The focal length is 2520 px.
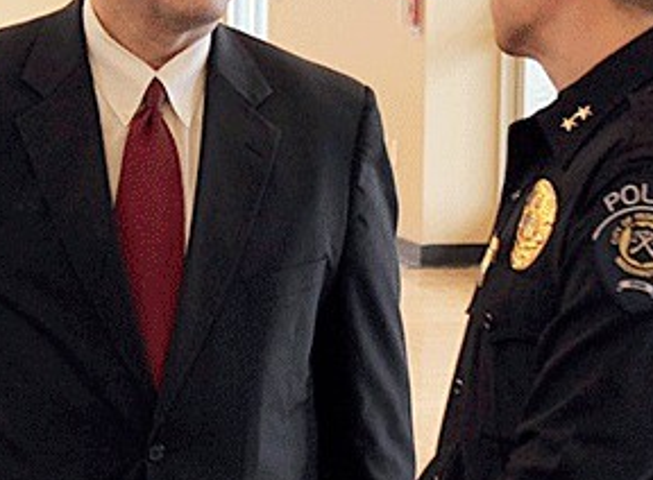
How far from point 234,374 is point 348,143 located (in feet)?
1.02

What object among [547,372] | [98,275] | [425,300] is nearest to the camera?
[547,372]

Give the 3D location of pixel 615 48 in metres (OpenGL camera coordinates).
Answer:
(0.25, 0.17, -2.20)

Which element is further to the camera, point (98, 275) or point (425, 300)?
point (425, 300)

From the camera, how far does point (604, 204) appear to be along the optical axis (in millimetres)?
2073

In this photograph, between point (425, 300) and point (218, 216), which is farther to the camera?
point (425, 300)

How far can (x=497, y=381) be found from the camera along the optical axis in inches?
85.3

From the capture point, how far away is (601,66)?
7.23ft

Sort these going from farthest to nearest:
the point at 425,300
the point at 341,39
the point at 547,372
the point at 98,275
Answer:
the point at 341,39, the point at 425,300, the point at 98,275, the point at 547,372

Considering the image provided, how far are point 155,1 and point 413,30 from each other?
31.3ft

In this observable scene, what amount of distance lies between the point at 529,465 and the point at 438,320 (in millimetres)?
8279

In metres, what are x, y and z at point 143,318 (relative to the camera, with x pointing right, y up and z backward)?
(-0.19, -0.08, -2.63)

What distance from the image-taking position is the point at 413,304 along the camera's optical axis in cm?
1081

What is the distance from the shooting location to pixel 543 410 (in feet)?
6.80

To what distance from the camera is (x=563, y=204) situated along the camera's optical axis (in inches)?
83.7

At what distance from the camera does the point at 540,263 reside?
2126mm

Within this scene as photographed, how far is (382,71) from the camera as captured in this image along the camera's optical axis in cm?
1266

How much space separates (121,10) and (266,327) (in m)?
0.37

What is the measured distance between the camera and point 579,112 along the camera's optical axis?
2.20 metres

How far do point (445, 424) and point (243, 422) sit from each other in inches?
14.8

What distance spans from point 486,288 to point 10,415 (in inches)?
24.8

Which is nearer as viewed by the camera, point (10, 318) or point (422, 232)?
point (10, 318)

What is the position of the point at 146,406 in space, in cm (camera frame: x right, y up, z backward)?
(-19, -17, -261)
